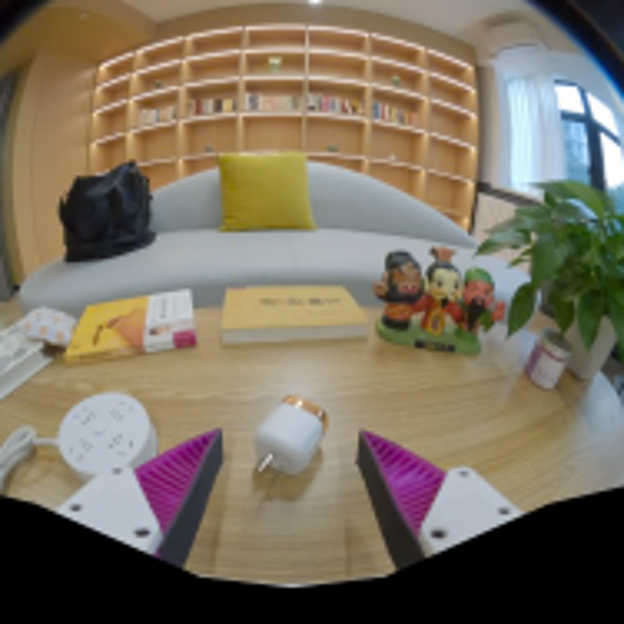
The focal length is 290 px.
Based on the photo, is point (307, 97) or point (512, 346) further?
point (307, 97)

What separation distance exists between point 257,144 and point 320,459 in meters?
2.664

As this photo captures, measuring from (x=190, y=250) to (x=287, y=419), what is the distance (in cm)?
83.1

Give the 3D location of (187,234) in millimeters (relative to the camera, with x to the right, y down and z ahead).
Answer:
(-507, -328, 1092)

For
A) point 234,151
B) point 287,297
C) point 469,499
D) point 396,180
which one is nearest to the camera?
point 469,499

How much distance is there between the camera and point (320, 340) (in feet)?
1.304

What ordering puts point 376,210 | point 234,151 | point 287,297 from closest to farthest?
point 287,297
point 376,210
point 234,151

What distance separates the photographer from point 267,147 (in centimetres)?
229.6

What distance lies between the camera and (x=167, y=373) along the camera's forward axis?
1.015 ft

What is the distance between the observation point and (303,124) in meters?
2.118

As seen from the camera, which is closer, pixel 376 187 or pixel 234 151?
pixel 376 187

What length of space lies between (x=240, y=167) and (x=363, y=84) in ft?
5.914

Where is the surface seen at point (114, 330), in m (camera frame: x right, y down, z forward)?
(-0.281, 0.023, 0.345)

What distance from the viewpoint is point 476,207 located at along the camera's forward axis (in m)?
2.546

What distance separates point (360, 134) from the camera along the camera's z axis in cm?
232.3

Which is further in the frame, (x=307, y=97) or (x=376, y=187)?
(x=307, y=97)

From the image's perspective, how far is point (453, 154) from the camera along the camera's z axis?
2479 millimetres

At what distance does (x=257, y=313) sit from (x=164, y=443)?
22.0 centimetres

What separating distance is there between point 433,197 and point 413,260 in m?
2.831

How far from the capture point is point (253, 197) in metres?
1.109

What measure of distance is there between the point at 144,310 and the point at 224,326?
5.96 inches

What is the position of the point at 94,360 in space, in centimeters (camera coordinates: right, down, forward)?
(-28.9, 6.2, 30.4)

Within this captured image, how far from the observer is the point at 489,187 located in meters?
2.301
